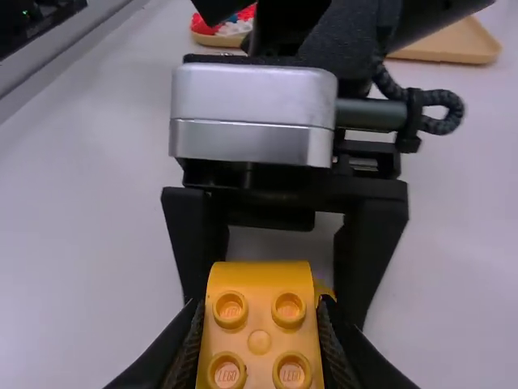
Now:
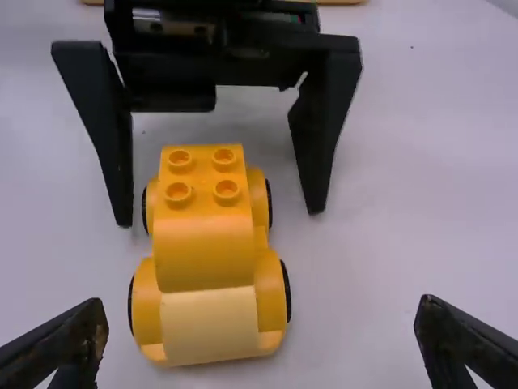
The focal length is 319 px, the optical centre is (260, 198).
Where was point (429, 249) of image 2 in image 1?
out of view
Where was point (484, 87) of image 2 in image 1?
out of view
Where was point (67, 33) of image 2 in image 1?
[179, 74]
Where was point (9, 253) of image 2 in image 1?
[102, 317]
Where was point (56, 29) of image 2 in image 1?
[169, 68]
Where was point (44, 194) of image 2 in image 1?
[139, 254]
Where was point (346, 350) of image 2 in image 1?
out of view
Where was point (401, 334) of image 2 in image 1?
out of view
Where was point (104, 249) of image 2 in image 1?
hidden
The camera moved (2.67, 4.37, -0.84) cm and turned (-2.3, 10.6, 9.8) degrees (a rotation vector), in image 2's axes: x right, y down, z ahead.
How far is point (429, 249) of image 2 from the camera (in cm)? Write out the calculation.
Match in image 1: out of view, so can't triangulate
Estimated depth ≈ 16.9 cm
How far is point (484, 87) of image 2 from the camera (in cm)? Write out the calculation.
Match in image 1: out of view, so can't triangulate
Estimated depth ≈ 28.3 cm
